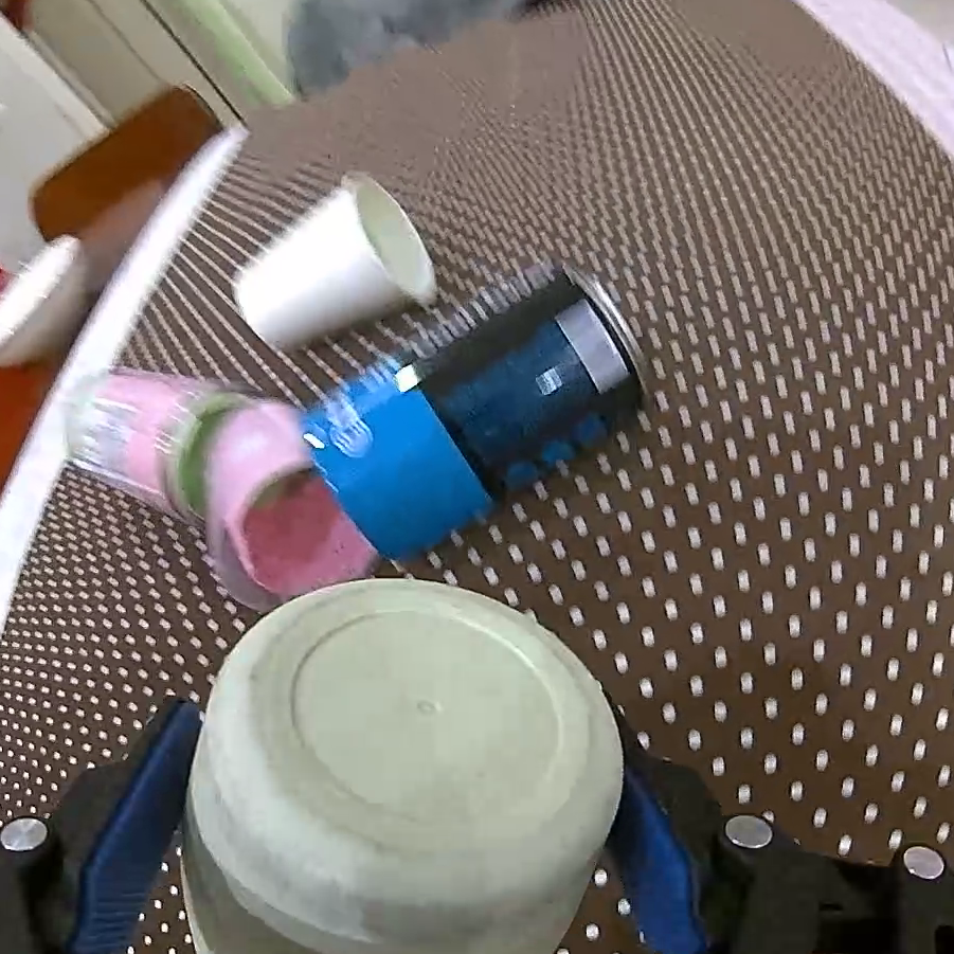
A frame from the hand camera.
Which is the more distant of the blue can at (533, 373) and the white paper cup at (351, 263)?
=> the white paper cup
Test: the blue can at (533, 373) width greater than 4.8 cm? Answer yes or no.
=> yes
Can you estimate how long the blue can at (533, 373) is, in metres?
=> 0.107 m
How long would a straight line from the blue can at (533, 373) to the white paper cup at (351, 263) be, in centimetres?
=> 13.3 cm
